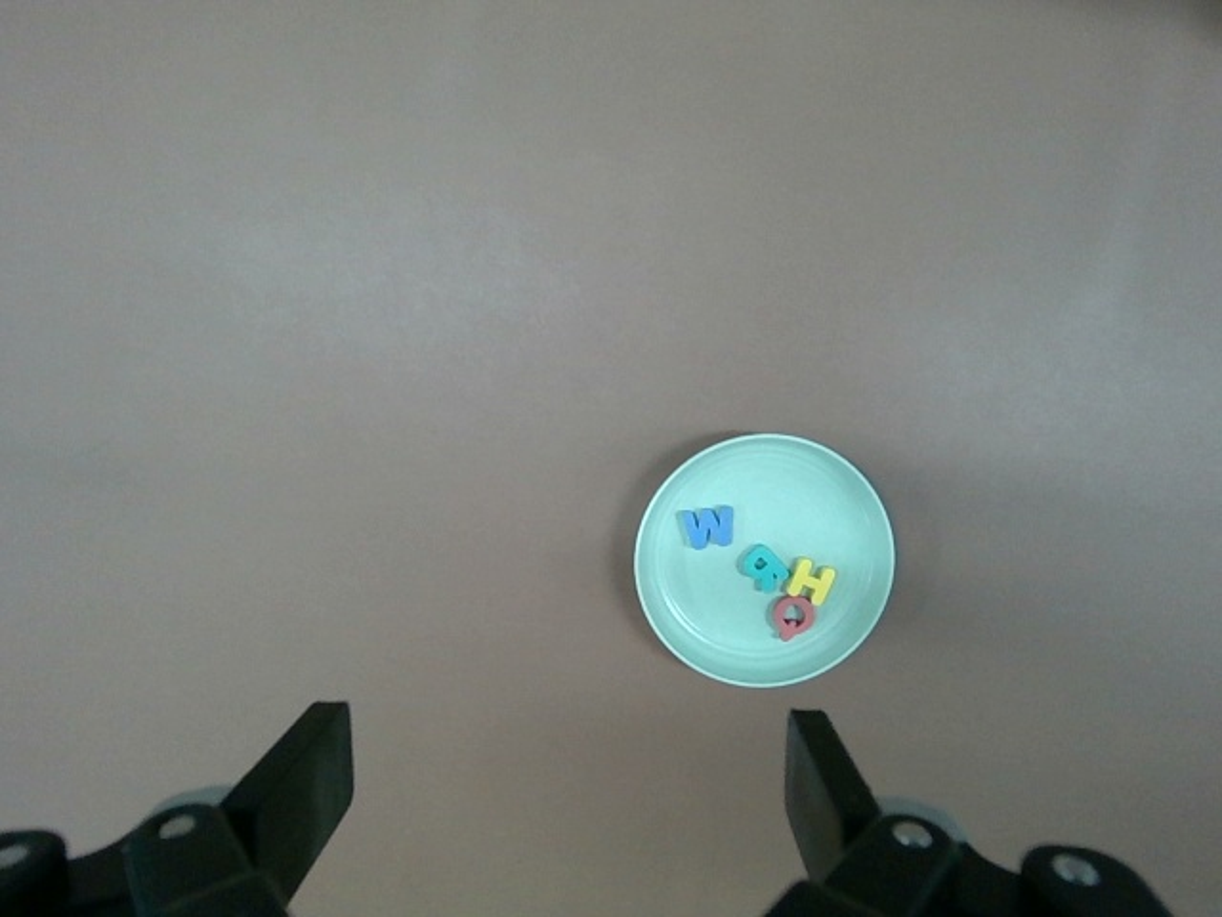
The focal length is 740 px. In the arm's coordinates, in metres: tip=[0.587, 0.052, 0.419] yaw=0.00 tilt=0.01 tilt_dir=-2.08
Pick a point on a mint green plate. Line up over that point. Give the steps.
Mint green plate: pixel (804, 505)
Going straight down, the gripper lands at: (607, 493)
Gap right in the picture: about 0.155 m
Gap up in the picture: about -0.013 m
Picture right, in the arm's axes = (cos(yaw), sin(yaw)) = (cos(0.00), sin(0.00)) = (1.000, 0.000)
Picture up, in the arm's axes = (-sin(yaw), cos(yaw)) = (0.000, 1.000)
Move = gap right * picture right + gap up * picture up = 0.155 * (1.000, 0.000) + (-0.013) * (0.000, 1.000) = (0.155, -0.013) m
Goal = tip + move = (0.587, 0.052) + (0.155, -0.013) = (0.742, 0.039) m
Distance to move = sqrt(0.155^2 + (-0.013)^2) = 0.156 m
Lined up before the move (within 0.02 m)? 0.156 >= 0.02, so no
